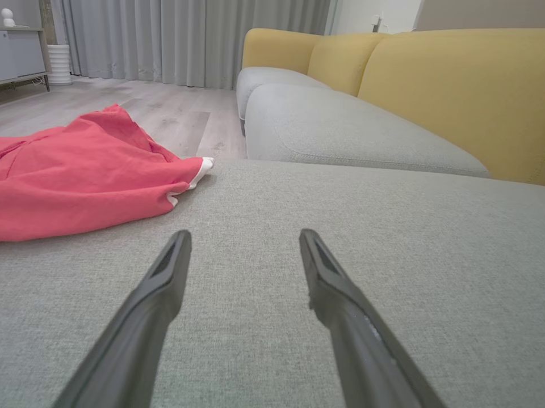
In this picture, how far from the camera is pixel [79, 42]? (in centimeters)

Approximately 306.6 cm.

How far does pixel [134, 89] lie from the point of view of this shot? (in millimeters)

Approximately 2830 mm.

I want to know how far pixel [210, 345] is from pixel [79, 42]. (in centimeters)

Around 417.2 cm.

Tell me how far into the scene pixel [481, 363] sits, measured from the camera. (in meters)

0.179 m or so.

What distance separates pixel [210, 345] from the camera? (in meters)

The depth is 0.158 m.

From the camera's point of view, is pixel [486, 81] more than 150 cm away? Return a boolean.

False

